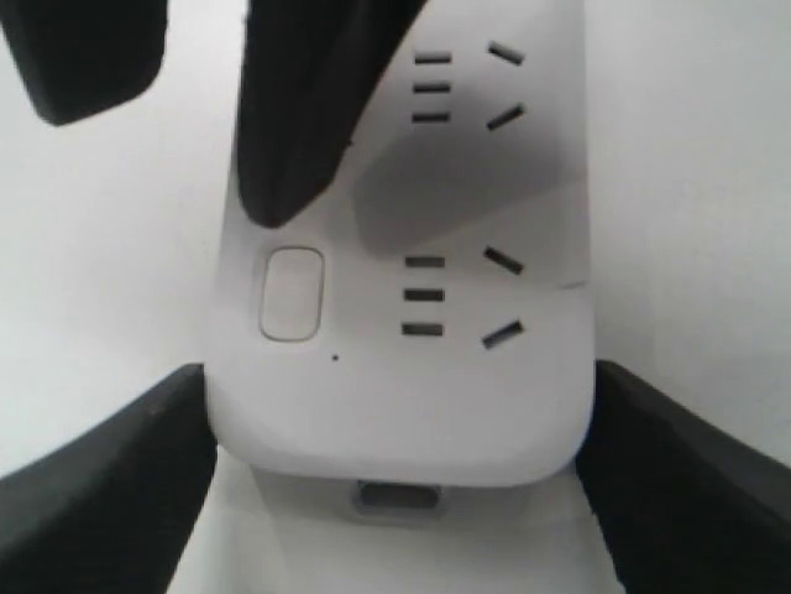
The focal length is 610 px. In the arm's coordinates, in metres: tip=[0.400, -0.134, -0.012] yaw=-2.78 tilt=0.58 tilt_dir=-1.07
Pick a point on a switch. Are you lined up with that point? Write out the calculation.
Switch: pixel (294, 269)
Going straight down, the gripper lands at: (401, 431)
Offset right in the image: about -0.020 m
Offset up in the image: about 0.030 m
Image right, in the arm's axes = (cos(yaw), sin(yaw)) = (cos(-2.78), sin(-2.78)) = (-0.935, -0.354)
Image up, in the arm's axes = (-sin(yaw), cos(yaw)) = (0.354, -0.935)
Move = offset right * image right + offset up * image up = -0.020 * (-0.935, -0.354) + 0.030 * (0.354, -0.935) = (0.029, -0.021) m
Goal = tip + move = (0.400, -0.134) + (0.029, -0.021) = (0.429, -0.155) m
Distance to move = sqrt(0.029^2 + (-0.021)^2) = 0.036 m
Lined up (within 0.02 m)? 0.036 >= 0.02, so no
